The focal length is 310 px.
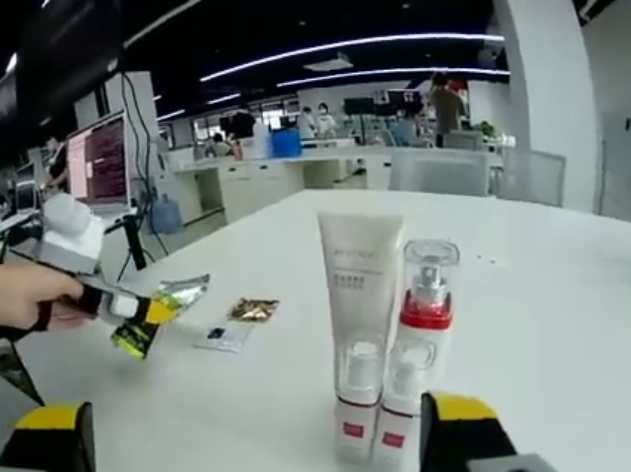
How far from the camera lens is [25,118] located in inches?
22.21

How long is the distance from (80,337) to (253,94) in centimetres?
555.6

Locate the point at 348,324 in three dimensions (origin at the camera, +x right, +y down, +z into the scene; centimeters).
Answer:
(2.5, 6.4, 22.3)

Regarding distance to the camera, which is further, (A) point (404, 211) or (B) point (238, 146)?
(B) point (238, 146)

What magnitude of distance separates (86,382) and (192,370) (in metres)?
0.149

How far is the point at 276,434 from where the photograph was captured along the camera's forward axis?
0.237 metres

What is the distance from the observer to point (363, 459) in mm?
197

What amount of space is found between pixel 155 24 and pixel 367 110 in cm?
350.4

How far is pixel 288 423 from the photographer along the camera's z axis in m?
0.248

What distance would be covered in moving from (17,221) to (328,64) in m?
5.127

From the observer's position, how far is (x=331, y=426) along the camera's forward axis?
24.3 cm

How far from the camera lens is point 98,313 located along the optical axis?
0.260 meters

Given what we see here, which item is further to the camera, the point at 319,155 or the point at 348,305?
the point at 319,155

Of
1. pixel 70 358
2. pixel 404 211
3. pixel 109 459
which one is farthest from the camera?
pixel 404 211

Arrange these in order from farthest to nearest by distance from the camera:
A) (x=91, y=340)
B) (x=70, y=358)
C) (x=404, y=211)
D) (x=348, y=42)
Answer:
1. (x=348, y=42)
2. (x=404, y=211)
3. (x=91, y=340)
4. (x=70, y=358)

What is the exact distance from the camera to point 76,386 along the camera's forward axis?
0.271 meters

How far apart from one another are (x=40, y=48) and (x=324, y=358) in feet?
3.191

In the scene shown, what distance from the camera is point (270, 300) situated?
1.541 feet

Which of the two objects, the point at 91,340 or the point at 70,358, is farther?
the point at 91,340

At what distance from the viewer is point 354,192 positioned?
1.179 m

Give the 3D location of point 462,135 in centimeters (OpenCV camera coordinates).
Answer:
(170.3, -114.0, 314.3)

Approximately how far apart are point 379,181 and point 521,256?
6.258 ft

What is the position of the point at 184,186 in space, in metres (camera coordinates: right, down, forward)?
(-1.586, -0.641, 3.578)
